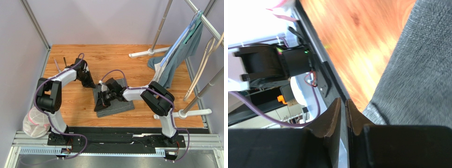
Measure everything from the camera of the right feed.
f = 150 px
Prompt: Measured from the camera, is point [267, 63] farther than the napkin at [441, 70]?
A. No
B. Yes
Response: B

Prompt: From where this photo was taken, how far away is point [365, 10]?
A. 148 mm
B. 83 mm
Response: A

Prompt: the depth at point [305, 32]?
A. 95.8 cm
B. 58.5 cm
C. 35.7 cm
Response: C

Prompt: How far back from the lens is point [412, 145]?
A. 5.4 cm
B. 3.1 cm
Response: B

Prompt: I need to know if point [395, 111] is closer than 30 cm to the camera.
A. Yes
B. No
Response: A

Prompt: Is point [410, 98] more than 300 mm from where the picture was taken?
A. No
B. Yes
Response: A

